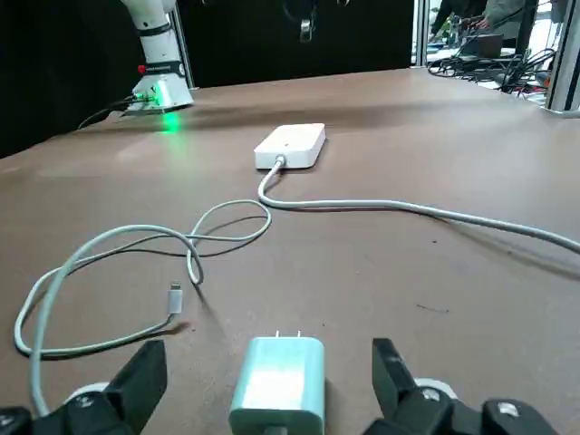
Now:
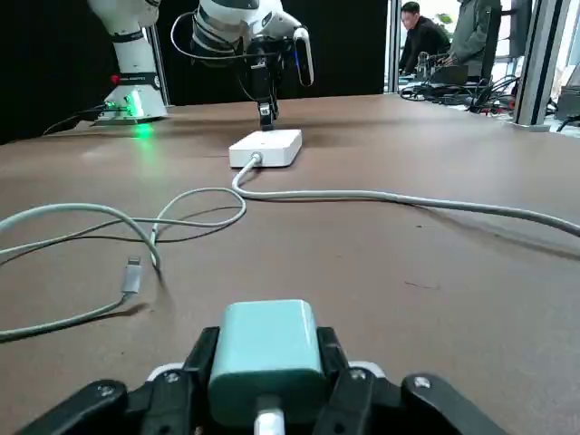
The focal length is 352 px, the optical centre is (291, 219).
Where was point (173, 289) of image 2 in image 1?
[210, 308]
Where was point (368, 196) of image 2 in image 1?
[388, 205]
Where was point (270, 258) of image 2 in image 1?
[295, 276]
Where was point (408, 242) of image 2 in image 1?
[424, 259]
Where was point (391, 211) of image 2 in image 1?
[410, 222]
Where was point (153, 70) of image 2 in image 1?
[177, 58]
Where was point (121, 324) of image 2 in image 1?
[169, 343]
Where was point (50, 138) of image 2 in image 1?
[86, 134]
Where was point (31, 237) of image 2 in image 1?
hidden
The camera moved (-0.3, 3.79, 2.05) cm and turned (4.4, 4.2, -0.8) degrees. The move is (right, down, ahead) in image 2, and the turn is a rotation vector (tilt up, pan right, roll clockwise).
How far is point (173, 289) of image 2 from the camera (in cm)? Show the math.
In image 1: (210, 308)
Lens distortion: small
With the camera's turn undone = (210, 308) rotated by (-4.4, -4.2, 0.8) degrees = (179, 338)
Shift in y = 338 − 289 = 49 px
Pixels from centre = 338 − 219 = 119 px
Depth = (focal length × move down − pixels from centre × move ahead) ÷ shift = (352 × 3.79 − 119 × 2.05) ÷ 49 = (1334.08 − 243.95) ÷ 49 = 1090.13 ÷ 49 = 22.2 cm
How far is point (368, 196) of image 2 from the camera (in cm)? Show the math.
In image 1: (388, 205)
Lens distortion: small
With the camera's turn undone = (388, 205) rotated by (-4.4, -4.2, 0.8) degrees = (361, 233)
Shift in y = 233 − 196 = 37 px
Pixels from centre = 233 − 219 = 14 px
Depth = (focal length × move down − pixels from centre × move ahead) ÷ shift = (352 × 3.79 − 14 × 2.05) ÷ 37 = (1334.08 − 28.7) ÷ 37 = 1305.38 ÷ 37 = 35.3 cm
